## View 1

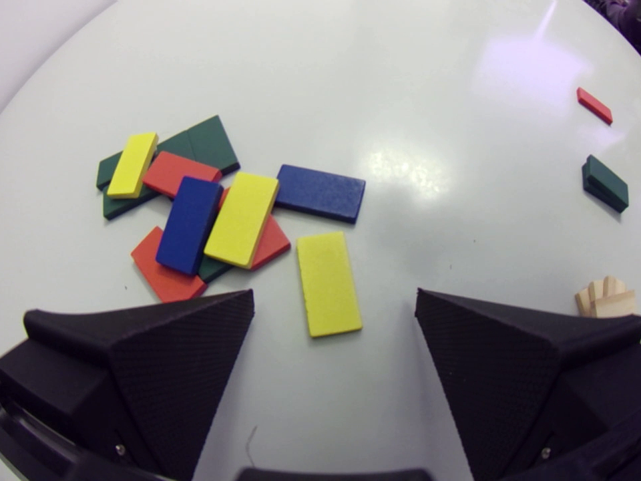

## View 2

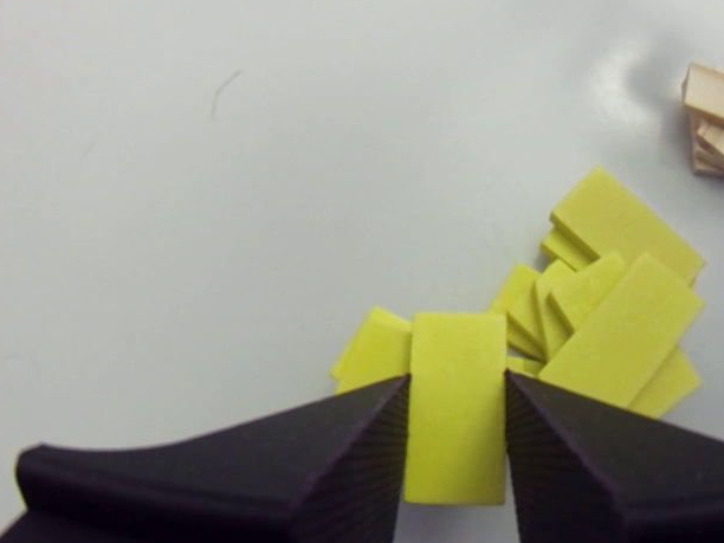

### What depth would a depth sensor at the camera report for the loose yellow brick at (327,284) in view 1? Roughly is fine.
12 cm.

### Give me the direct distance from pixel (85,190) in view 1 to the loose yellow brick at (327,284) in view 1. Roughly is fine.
17 cm.

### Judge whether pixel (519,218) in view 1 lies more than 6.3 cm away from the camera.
Yep.

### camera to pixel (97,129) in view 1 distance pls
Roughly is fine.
18 cm.

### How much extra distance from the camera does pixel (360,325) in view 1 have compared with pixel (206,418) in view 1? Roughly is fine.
4 cm.

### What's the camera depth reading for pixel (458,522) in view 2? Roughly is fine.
13 cm.

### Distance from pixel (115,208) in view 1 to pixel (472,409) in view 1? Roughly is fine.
18 cm.

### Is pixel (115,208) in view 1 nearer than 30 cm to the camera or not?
Yep.

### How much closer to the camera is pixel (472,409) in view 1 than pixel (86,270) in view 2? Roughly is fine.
11 cm.

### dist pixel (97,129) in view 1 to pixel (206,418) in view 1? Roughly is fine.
22 cm.

